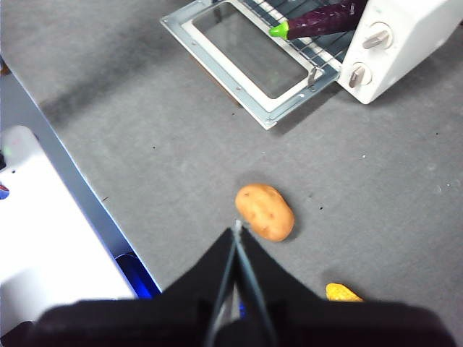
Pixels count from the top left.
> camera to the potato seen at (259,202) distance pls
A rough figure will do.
Approx. 17 inches
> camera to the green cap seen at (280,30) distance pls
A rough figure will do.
Approx. 20 inches
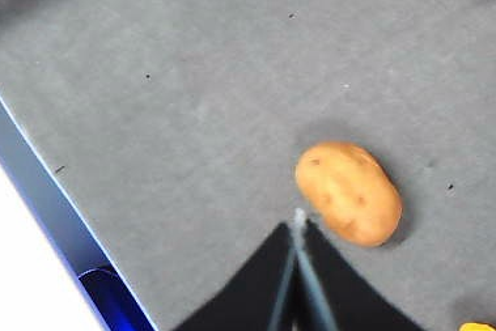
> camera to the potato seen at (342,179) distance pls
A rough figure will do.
Approx. 17 inches
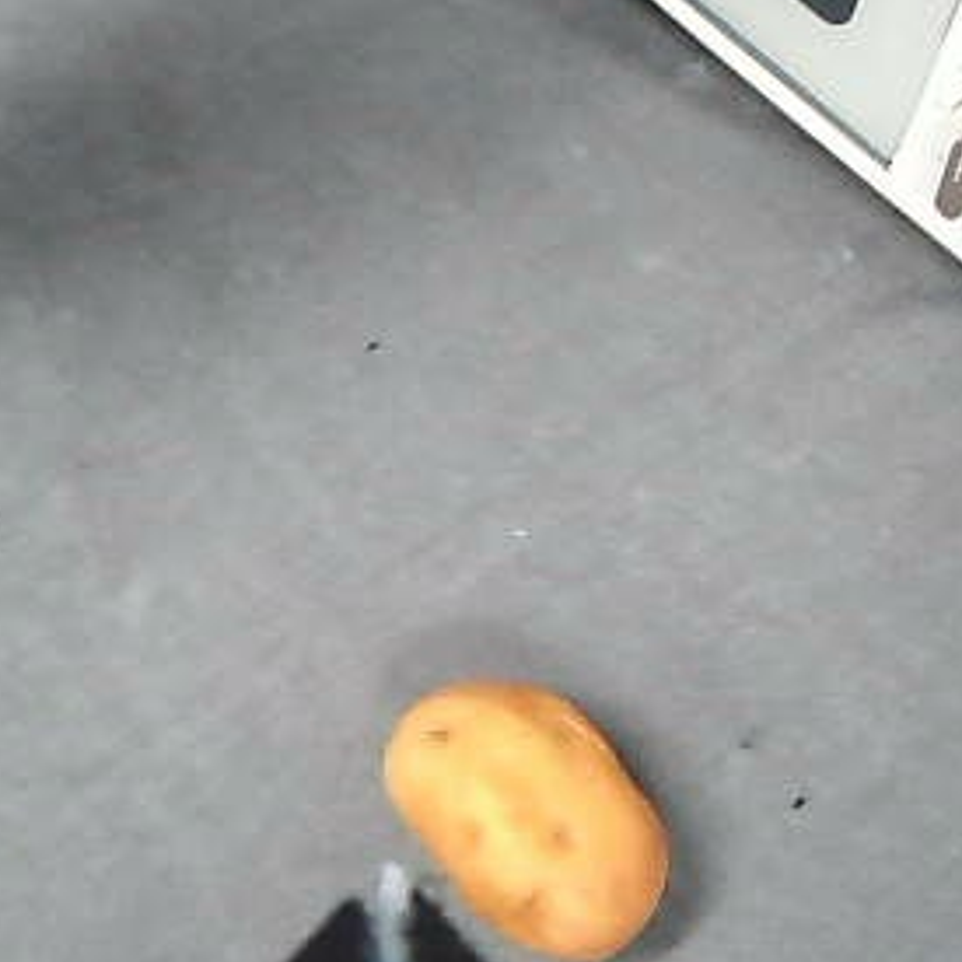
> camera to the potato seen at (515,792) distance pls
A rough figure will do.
Approx. 17 inches
